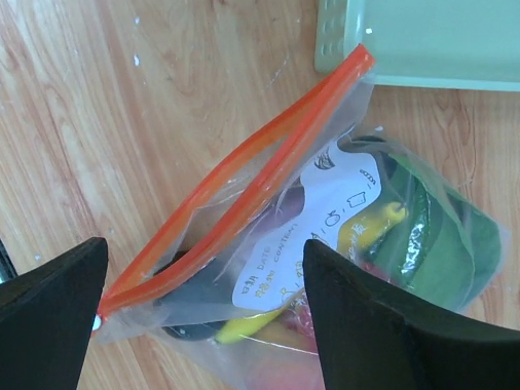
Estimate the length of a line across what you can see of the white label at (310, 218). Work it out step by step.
Physical span ≈ 11.3 cm
Opposite edges: (239, 306), (365, 153)
Apparent span = √((365 − 239)² + (306 − 153)²) = 198 px
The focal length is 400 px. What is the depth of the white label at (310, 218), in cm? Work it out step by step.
Distance from the camera = focal length × physical span ÷ apparent span = 400 × 11.3 ÷ 198 = 22.8 cm
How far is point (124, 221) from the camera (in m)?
0.306
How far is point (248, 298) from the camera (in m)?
0.215
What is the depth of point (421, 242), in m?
0.246
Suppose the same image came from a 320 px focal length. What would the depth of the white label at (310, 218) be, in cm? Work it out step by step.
Distance from the camera = focal length × physical span ÷ apparent span = 320 × 11.3 ÷ 198 = 18.3 cm
